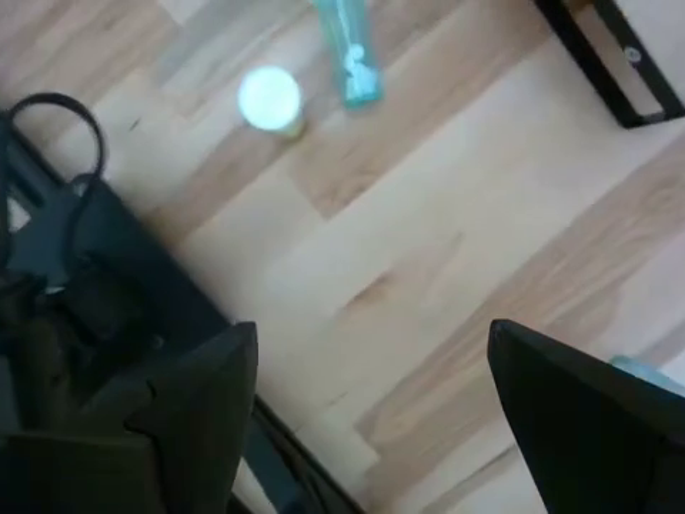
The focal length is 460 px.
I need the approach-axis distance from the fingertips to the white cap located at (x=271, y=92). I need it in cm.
10.9

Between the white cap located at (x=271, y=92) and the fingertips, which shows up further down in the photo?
the fingertips

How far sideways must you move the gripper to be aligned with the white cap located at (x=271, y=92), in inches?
left: 1.4

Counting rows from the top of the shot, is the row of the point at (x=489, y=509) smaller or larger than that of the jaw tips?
larger

